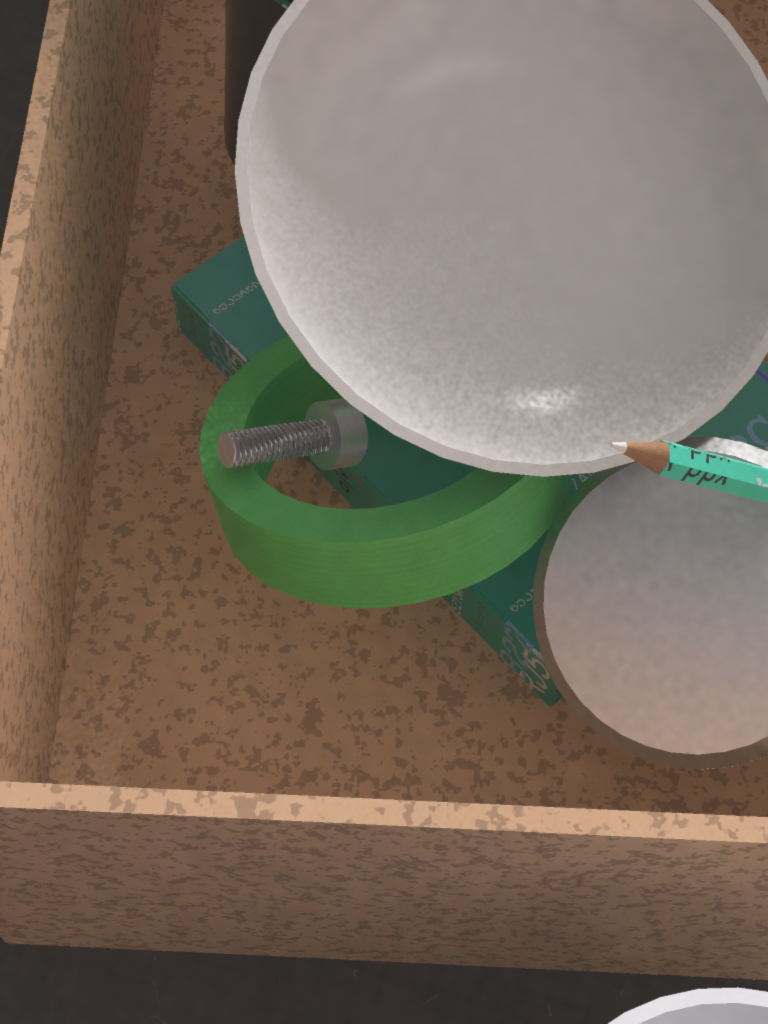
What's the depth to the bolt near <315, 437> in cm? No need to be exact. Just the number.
45
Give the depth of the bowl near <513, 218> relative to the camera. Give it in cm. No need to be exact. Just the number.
45
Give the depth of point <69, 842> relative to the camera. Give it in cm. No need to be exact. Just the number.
36
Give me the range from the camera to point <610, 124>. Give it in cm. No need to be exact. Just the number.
46
